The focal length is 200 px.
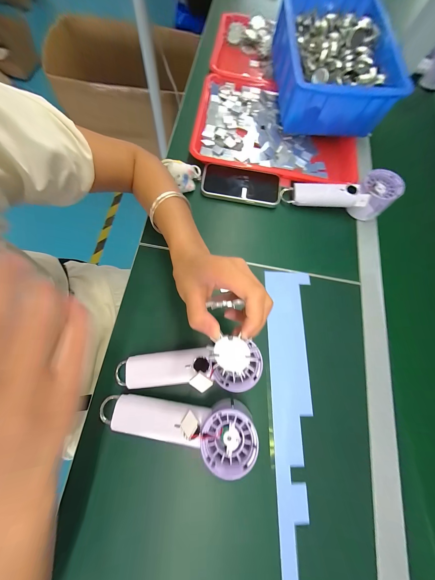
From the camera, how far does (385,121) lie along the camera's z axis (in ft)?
2.04

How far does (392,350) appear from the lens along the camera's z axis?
376 millimetres

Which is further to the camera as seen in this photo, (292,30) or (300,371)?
(292,30)

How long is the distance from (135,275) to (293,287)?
0.27 meters

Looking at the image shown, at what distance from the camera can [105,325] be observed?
39.1 centimetres

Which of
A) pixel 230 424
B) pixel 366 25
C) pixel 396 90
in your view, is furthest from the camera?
pixel 366 25

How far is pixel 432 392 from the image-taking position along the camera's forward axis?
33.0cm

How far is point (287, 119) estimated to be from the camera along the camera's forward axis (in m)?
0.39

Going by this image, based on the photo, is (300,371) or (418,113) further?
(418,113)

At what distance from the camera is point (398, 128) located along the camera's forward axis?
0.61 m

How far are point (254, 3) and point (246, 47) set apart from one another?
0.19 meters

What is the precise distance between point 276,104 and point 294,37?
0.11 metres

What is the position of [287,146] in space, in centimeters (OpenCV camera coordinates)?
(14.3, -29.5, 40.2)

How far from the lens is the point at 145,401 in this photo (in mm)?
250

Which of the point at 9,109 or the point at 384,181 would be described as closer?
the point at 9,109

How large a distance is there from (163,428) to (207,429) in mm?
55

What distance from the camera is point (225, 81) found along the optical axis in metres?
0.42

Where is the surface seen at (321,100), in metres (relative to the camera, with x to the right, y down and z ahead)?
(0.180, -0.328, 0.340)

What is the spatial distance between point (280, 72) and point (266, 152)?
0.20m

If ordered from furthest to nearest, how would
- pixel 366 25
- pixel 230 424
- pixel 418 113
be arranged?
1. pixel 418 113
2. pixel 366 25
3. pixel 230 424

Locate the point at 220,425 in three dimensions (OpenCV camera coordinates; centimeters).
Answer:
(0.4, 15.8, 22.9)

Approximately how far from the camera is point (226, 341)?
0.17 m

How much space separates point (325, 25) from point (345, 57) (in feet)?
0.25
